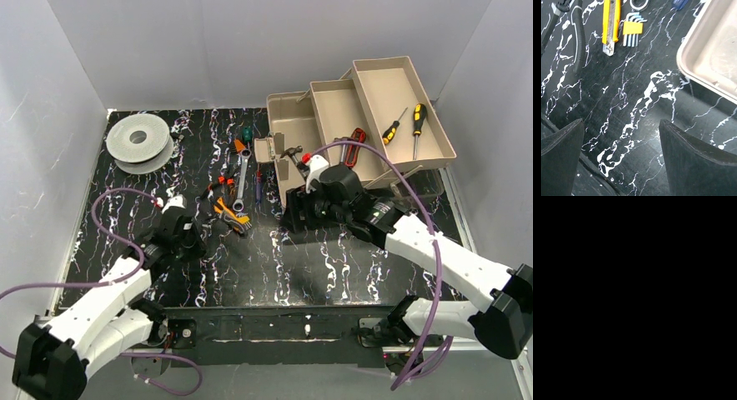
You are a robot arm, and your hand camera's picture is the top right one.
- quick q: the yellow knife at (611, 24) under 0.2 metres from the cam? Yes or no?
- No.
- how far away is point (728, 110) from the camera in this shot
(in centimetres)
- Close to 27.6 centimetres.
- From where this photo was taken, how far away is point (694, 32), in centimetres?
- Depth: 18.8 centimetres.
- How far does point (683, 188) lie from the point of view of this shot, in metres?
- Close to 0.092 metres.
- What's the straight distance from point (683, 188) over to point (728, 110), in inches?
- Roughly 8.5 inches in a straight line.
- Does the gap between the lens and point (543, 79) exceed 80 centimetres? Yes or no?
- No.
